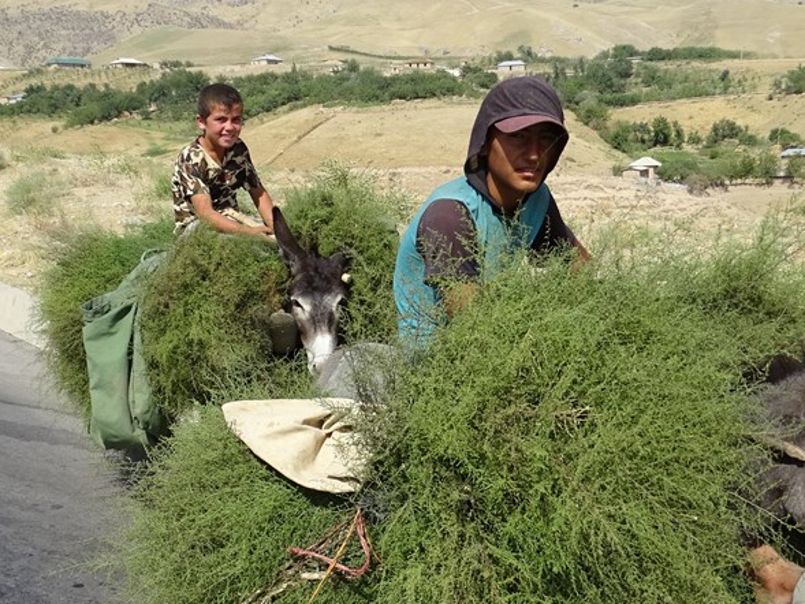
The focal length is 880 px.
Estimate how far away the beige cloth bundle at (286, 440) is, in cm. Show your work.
Edge pixels: (222, 413), (361, 413)
Actual size ≈ 37.4 cm
Size in pixels = 361 − 222 = 139 px
Depth = focal length × actual size ÷ size in pixels = 880 × 37.4 ÷ 139 = 236.8 cm
